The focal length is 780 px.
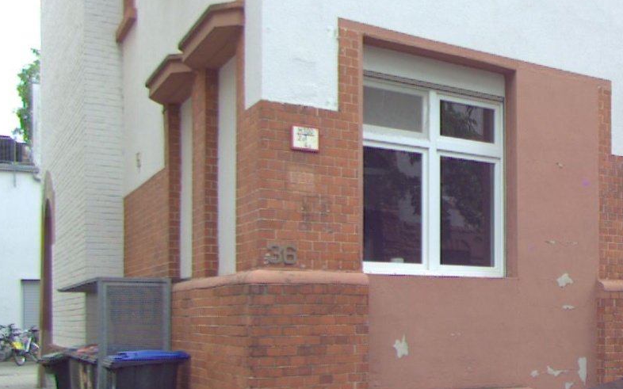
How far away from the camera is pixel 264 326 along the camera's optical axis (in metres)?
6.19

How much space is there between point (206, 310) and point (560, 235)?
3477 mm

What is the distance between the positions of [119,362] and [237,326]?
1804 mm

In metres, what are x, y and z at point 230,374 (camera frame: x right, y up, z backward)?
(-0.64, -1.38, -6.36)

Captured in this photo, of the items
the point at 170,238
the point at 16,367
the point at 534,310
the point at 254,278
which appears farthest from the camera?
the point at 16,367

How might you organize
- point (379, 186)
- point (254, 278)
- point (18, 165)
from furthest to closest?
point (18, 165) > point (379, 186) > point (254, 278)

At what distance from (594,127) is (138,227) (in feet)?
19.0

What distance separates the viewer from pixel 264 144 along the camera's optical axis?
6465mm

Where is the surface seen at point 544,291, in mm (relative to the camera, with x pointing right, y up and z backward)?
(2282, -886, -7421)

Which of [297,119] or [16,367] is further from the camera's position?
[16,367]

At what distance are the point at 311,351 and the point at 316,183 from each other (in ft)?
4.36

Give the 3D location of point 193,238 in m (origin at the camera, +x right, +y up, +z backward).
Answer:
(-1.12, -0.42, -7.95)

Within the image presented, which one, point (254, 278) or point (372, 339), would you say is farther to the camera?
point (372, 339)

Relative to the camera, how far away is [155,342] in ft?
26.0

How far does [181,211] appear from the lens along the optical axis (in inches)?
355

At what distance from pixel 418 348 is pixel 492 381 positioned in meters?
0.82

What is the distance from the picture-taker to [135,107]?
1078 cm

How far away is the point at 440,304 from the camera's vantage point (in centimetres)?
694

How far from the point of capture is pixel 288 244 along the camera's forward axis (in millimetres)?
6463

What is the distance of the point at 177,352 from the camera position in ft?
25.3

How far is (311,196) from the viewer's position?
6.57 metres

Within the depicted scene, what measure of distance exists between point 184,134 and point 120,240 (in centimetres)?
340
